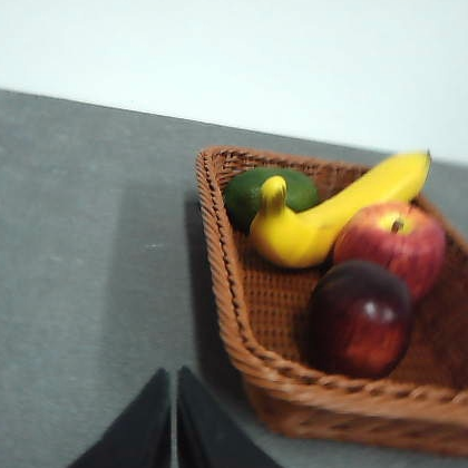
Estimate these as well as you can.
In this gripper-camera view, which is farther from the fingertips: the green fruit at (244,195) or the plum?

The green fruit.

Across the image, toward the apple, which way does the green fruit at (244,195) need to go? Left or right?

Right.

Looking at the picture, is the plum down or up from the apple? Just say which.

Down.

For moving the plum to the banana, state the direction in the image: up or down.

Up.

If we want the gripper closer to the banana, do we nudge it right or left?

Right.

